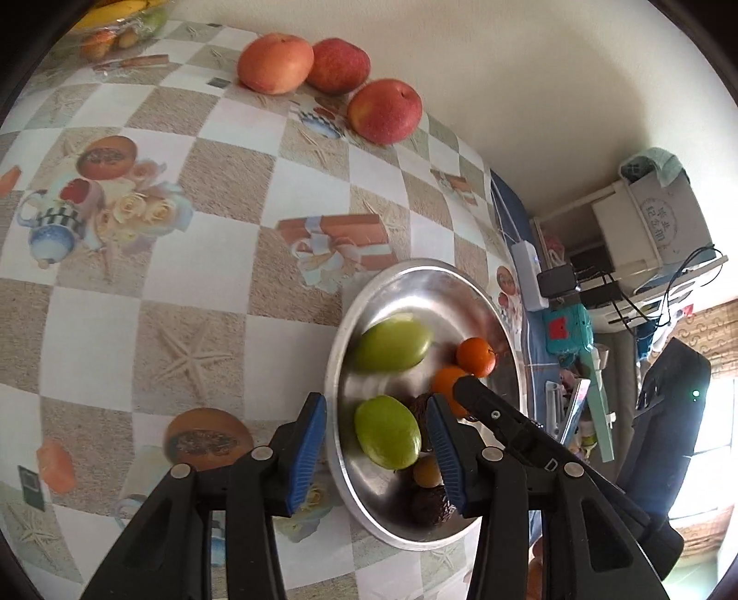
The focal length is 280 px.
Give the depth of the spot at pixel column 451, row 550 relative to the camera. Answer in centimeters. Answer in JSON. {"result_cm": 20.4}
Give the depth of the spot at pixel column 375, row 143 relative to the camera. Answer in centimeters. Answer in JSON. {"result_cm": 25.3}
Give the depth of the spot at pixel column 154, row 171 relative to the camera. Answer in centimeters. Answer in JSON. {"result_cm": 12.1}
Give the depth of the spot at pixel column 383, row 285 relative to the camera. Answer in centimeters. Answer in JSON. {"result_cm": 17.7}
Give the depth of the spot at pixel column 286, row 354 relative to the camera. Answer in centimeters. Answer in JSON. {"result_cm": 16.3}
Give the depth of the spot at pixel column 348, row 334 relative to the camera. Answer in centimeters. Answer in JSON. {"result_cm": 15.6}
